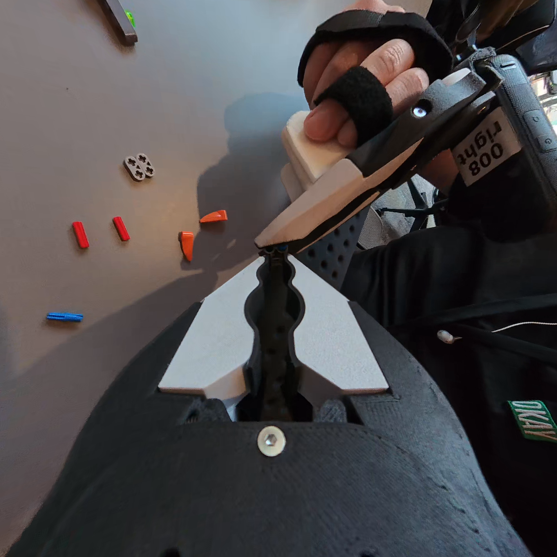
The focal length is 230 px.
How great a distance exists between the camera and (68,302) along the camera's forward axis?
14.6 cm

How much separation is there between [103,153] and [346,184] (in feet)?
0.510

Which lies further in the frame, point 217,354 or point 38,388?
point 38,388

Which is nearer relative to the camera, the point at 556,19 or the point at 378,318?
the point at 378,318

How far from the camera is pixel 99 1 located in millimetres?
144

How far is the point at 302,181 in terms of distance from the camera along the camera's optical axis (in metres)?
0.134

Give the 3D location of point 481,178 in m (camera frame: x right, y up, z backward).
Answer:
(0.137, 0.067, -0.157)

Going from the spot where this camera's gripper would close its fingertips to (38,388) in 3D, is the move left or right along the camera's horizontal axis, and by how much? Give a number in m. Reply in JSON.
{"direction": "left", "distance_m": 0.143}

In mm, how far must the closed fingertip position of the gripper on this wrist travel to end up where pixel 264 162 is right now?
125

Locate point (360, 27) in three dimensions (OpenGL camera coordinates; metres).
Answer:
(0.044, 0.136, -0.127)

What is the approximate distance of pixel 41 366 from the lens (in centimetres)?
14.0

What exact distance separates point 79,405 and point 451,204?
0.468m

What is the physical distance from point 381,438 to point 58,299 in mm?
183

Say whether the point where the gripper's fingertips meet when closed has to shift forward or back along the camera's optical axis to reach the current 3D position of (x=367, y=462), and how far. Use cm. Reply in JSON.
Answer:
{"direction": "back", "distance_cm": 10.6}

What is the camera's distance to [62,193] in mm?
141

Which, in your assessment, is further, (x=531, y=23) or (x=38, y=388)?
(x=531, y=23)

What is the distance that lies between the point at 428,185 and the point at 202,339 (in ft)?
7.590

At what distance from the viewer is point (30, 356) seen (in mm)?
137

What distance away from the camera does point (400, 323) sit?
30.1 cm

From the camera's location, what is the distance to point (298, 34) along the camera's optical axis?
243 millimetres

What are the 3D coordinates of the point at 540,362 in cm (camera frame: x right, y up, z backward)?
(24.4, -7.9, -21.8)

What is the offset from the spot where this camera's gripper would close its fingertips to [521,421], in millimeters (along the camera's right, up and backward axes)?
(220, -144, -58)

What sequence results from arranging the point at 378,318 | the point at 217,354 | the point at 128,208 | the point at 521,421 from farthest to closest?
the point at 378,318
the point at 521,421
the point at 128,208
the point at 217,354

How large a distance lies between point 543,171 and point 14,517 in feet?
1.183

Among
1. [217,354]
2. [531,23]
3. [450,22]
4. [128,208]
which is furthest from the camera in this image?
[531,23]

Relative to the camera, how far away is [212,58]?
19.0cm

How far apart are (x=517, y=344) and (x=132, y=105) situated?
383mm
